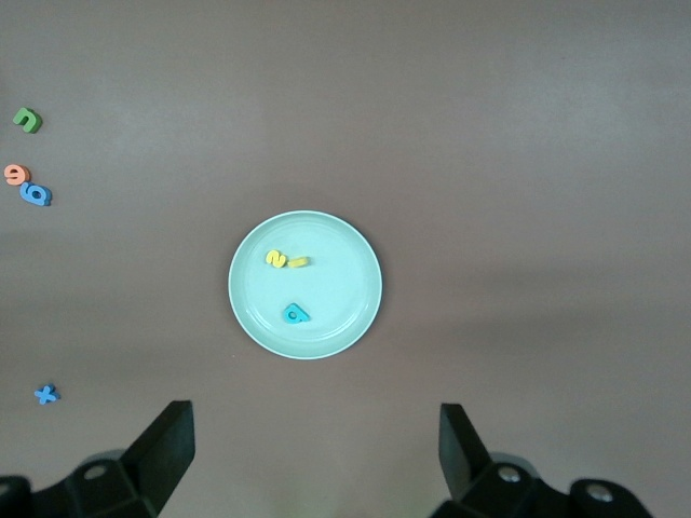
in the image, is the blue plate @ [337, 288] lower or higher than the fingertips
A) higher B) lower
A
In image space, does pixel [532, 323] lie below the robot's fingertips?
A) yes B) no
B
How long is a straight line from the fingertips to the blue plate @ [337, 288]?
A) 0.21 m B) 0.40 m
B
